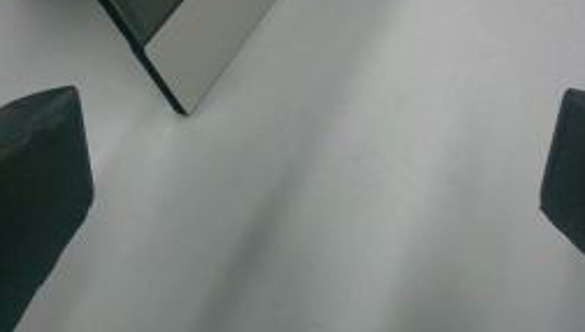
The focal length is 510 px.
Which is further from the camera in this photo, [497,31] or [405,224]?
[497,31]

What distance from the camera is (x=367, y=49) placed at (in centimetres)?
16.0

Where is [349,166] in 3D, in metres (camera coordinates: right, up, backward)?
(0.016, 0.000, -0.142)

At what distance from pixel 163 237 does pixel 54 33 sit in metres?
0.089

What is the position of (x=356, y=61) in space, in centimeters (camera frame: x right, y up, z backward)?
(2.0, 3.3, -15.8)

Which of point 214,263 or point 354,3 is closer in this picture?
point 214,263

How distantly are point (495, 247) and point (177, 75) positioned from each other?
0.097 m

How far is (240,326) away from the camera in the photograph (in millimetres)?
124

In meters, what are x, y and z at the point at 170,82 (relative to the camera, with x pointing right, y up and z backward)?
(-0.034, 0.024, -0.141)

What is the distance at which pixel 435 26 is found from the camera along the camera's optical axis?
162 mm

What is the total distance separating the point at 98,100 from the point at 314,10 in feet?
0.252

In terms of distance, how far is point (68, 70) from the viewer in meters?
0.163

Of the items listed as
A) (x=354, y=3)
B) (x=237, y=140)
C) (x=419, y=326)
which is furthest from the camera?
(x=354, y=3)

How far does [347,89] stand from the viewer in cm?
15.3

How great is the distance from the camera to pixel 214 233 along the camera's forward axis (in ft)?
0.444

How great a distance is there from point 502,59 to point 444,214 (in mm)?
56

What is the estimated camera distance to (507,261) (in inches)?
5.01

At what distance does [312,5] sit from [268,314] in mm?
102

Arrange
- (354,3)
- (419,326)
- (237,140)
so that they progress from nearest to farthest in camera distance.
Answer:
(419,326), (237,140), (354,3)

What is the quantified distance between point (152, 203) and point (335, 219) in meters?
0.051

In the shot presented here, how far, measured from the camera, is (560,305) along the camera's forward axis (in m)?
0.122

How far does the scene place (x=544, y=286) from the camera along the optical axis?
0.124 meters
